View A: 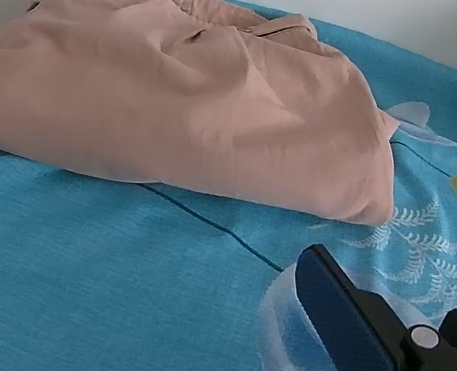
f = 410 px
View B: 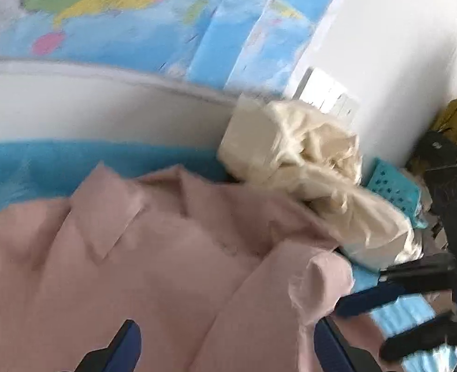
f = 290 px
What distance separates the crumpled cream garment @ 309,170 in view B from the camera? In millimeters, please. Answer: 392 millimeters
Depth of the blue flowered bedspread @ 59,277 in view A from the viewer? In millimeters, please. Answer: 189 millimeters
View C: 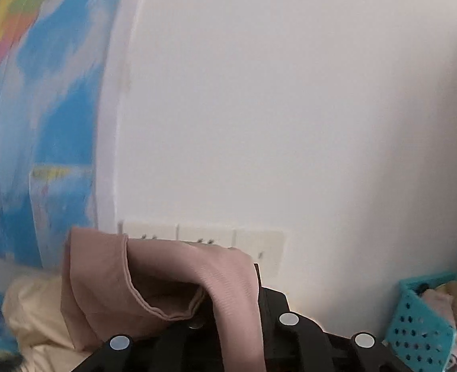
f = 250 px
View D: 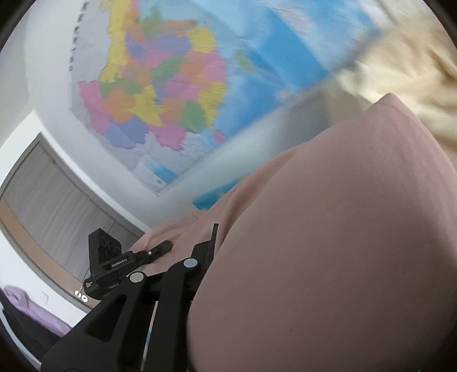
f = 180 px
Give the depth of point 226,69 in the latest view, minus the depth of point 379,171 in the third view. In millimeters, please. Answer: -82 millimeters
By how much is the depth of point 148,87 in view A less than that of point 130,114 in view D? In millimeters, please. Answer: 183 millimeters
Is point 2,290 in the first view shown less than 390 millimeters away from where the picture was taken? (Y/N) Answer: Y
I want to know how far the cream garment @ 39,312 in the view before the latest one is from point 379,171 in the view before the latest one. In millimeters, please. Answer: 560 millimeters
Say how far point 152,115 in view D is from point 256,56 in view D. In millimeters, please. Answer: 298 millimeters
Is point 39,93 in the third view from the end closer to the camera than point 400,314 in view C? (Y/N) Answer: Y
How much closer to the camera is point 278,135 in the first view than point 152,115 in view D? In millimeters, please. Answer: 159 millimeters
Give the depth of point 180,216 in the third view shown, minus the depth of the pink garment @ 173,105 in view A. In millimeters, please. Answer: 103 millimeters
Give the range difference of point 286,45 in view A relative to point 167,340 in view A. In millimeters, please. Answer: 130 millimeters
